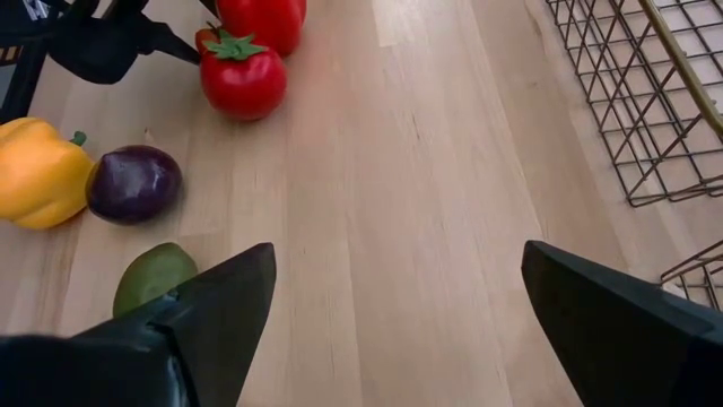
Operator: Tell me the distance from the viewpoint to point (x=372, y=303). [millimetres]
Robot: Its depth is about 263 millimetres.
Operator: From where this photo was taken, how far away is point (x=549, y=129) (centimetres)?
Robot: 30 centimetres from the camera.
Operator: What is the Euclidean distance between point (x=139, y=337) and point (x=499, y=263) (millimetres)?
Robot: Close to 247 millimetres.
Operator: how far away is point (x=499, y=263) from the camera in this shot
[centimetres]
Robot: That's 26 centimetres.
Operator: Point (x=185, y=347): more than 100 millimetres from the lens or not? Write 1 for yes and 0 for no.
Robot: 0
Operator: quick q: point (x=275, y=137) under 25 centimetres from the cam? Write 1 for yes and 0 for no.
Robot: 0
